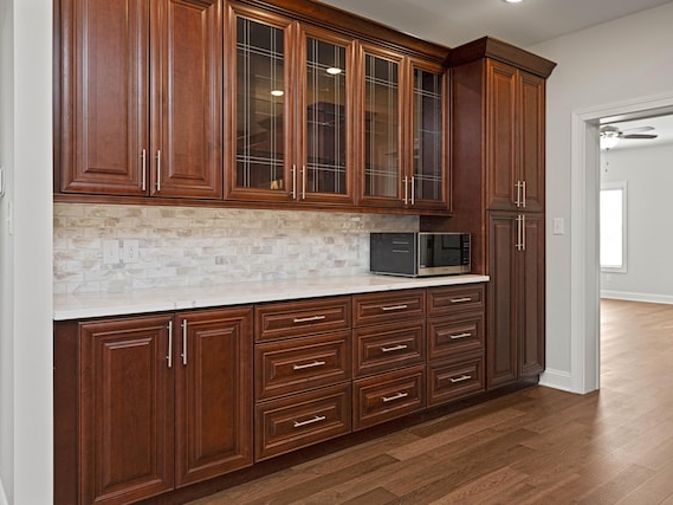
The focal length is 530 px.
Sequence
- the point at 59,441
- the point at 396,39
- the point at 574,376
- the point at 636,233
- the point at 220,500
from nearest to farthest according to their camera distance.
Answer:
the point at 59,441, the point at 220,500, the point at 396,39, the point at 574,376, the point at 636,233

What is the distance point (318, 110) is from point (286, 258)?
0.92 metres

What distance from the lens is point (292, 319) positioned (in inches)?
101

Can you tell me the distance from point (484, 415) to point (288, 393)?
1504mm

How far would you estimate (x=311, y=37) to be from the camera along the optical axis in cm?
293

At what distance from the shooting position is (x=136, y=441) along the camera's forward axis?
2.11 m

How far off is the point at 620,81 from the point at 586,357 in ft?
6.47

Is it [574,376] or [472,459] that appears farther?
[574,376]

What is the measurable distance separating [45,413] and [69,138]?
1070 mm

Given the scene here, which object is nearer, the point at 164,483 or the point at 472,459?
the point at 164,483

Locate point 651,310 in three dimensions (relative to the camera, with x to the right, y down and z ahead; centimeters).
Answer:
(471, 87, 788)

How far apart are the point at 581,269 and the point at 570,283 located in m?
0.13

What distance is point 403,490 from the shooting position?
7.87 feet

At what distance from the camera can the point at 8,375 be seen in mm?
2023

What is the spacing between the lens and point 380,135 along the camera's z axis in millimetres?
3280

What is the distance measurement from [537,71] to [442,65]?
79cm

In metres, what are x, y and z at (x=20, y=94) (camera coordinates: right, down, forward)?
(-1.11, -0.56, 1.84)

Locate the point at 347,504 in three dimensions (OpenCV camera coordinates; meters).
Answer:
(0.05, 1.09, 2.27)

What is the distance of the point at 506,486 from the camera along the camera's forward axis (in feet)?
7.97

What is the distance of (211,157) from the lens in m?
2.54

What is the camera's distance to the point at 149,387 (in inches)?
84.3

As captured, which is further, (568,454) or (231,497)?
(568,454)

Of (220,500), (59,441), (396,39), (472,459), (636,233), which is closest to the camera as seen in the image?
(59,441)
